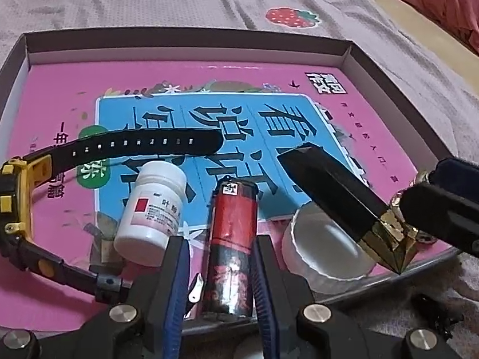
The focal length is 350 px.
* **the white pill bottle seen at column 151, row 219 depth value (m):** 0.15
